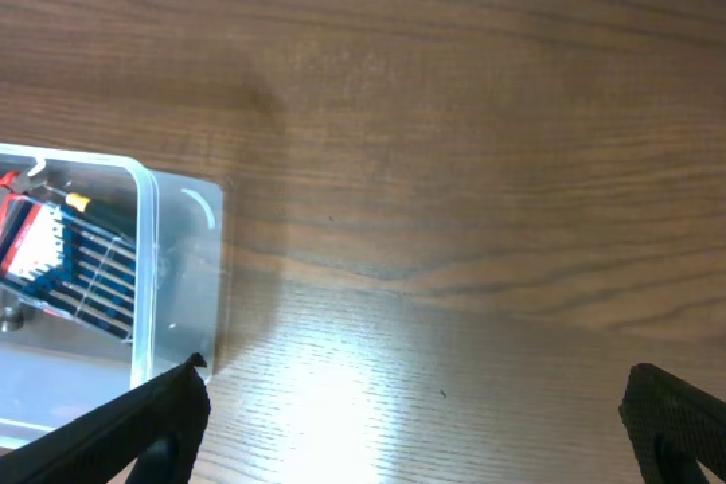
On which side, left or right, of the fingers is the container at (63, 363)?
Left
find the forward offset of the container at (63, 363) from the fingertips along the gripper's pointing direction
~221 millimetres
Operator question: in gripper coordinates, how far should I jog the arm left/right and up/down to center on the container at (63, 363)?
Left by 302 millimetres, down by 181 millimetres
